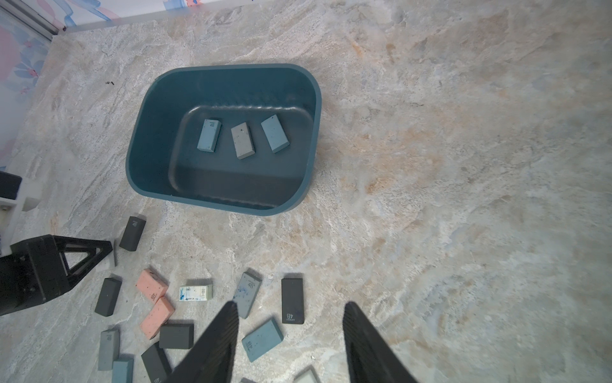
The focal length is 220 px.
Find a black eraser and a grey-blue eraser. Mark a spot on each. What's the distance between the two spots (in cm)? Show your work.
Black eraser: pixel (292, 285), depth ≈ 25.1 cm
Grey-blue eraser: pixel (264, 338), depth ≈ 24.5 cm
Difference across the image ≈ 6.3 cm
Depth difference = 25.1 − 24.5 = 0.6 cm
Total distance = √(difference across the image² + depth difference²) = √(6.3² + 0.6²) = 6.3 cm
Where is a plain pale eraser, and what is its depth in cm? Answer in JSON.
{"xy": [162, 310], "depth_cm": 28.3}
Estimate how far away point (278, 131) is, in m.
0.290
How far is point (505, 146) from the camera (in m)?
0.234
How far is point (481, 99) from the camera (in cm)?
25.0
